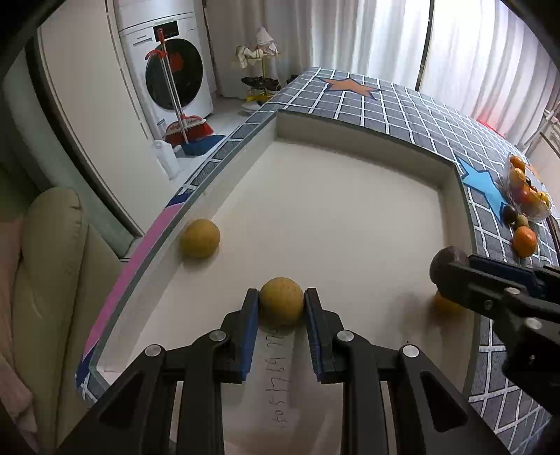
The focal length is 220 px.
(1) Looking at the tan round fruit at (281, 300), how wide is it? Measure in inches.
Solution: 0.9 inches
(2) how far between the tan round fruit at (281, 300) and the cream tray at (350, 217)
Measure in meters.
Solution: 0.096 meters
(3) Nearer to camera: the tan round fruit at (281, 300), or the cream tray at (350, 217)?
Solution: the tan round fruit
